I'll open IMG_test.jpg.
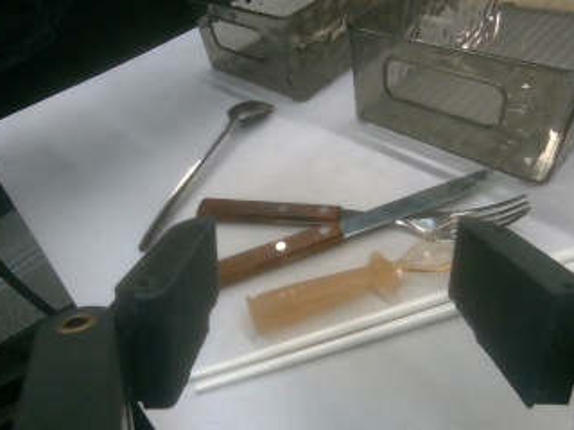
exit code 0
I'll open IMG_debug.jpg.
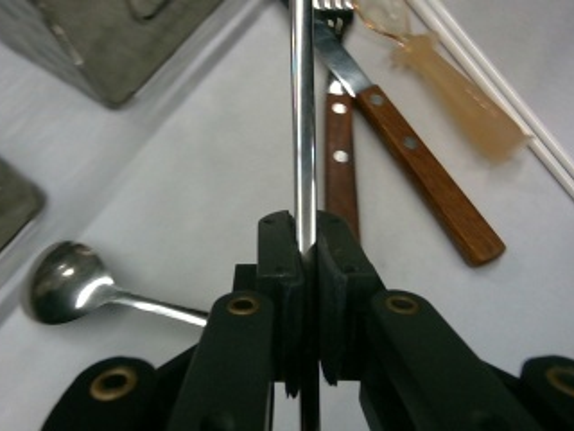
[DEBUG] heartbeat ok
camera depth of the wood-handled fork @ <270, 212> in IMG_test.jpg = 25.3 cm
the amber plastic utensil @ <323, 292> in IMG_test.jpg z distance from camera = 19.9 cm
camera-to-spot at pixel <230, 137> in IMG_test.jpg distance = 34.0 cm
